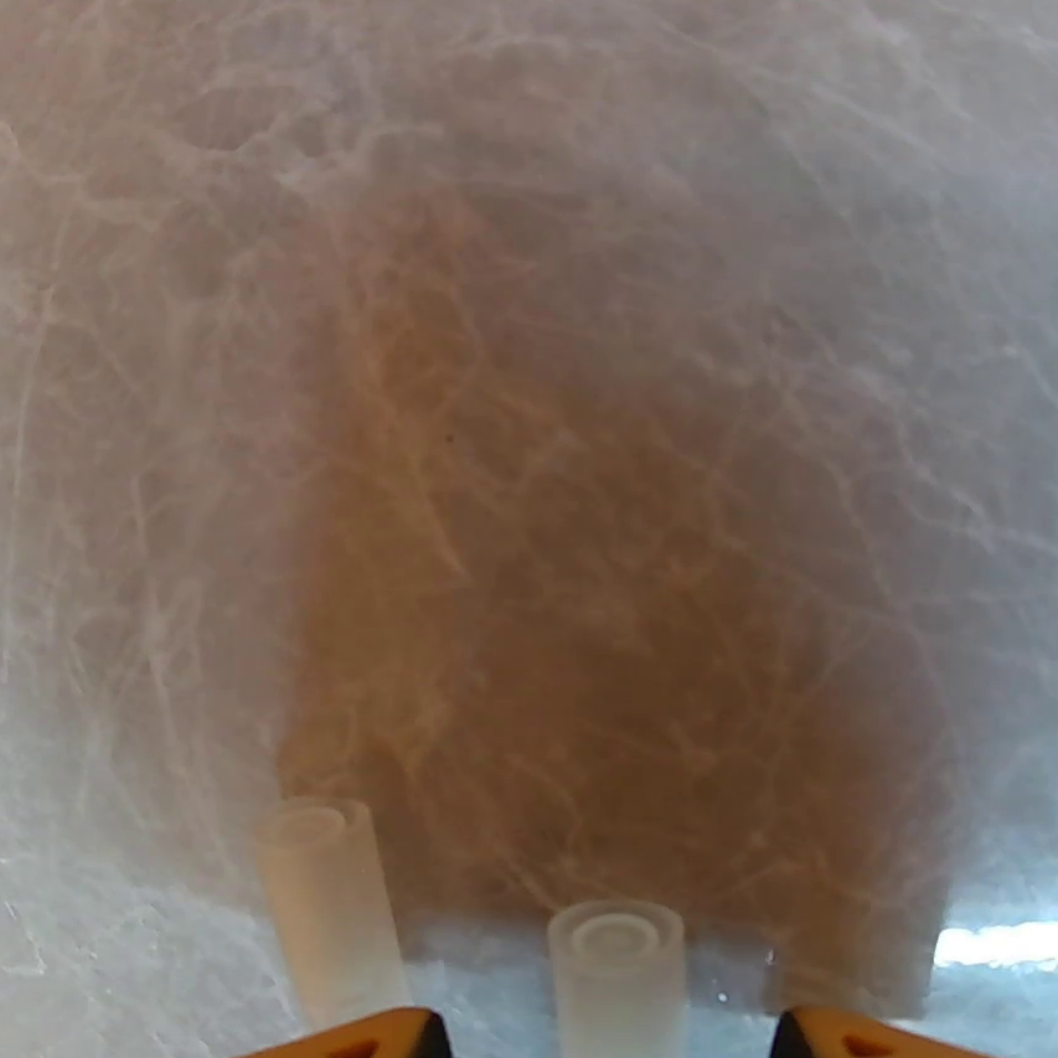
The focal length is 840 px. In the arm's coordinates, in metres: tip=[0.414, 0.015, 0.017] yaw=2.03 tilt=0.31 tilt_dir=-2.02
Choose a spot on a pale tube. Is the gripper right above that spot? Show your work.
Pale tube: at (618, 955)
Where the gripper would land: (546, 1005)
Offset right in the picture ≈ 0.008 m
Offset up in the picture ≈ 0.010 m
Picture right, in the arm's axes = (cos(yaw), sin(yaw)) = (cos(2.03), sin(2.03)) = (-0.443, 0.896)
Picture up, in the arm's axes = (-sin(yaw), cos(yaw)) = (-0.896, -0.443)
Move = offset right × picture right + offset up × picture up = 0.008 × (-0.443, 0.896) + 0.010 × (-0.896, -0.443) = (-0.013, 0.003) m
Target = tip + move = (0.414, 0.015) + (-0.013, 0.003) = (0.401, 0.018) m
Distance to move = √((-0.013)² + 0.003²) = 0.013 m
Lined up (within 0.02 m)? 0.013 < 0.02, so yes
